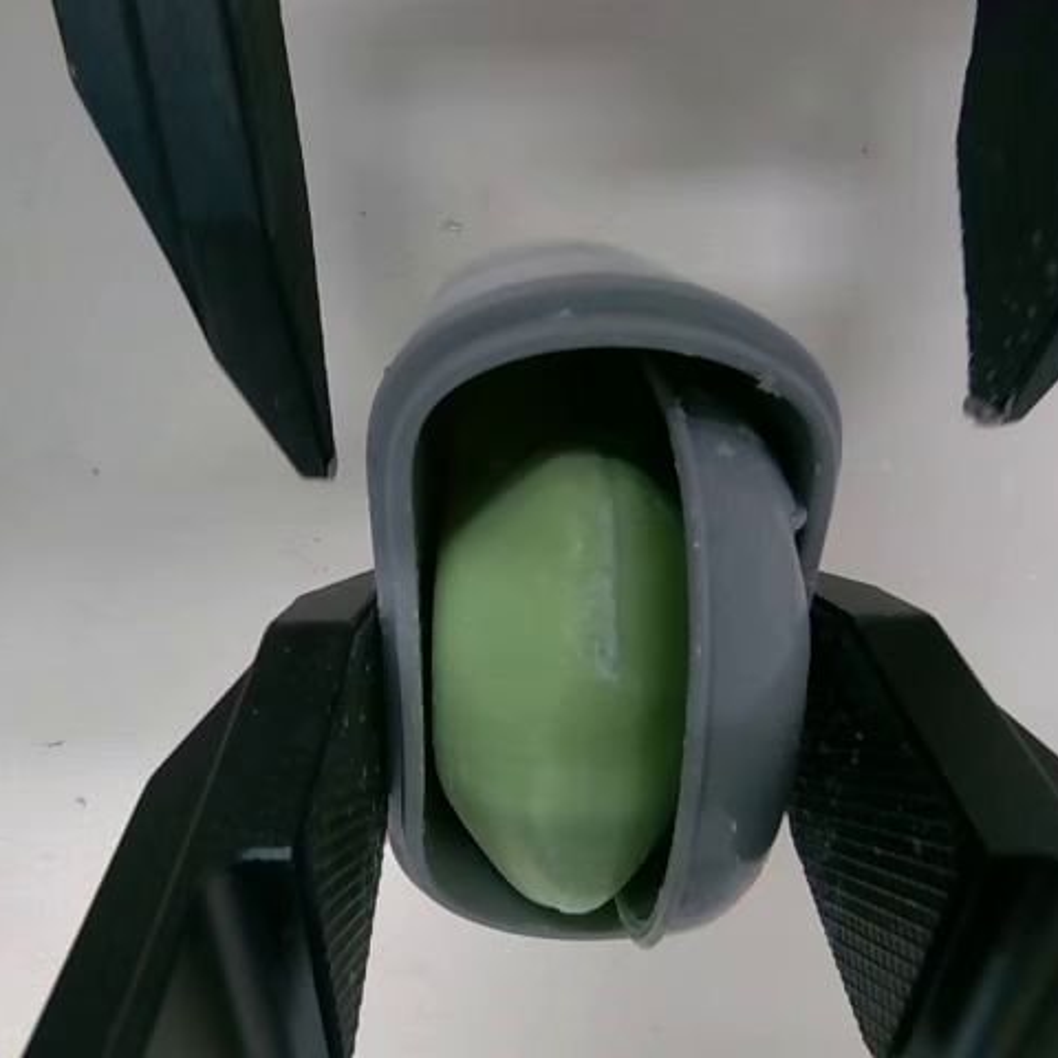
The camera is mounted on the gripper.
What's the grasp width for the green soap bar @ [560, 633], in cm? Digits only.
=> 2.1
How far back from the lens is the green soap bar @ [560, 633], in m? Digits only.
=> 0.066
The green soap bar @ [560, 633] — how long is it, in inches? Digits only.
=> 1.6
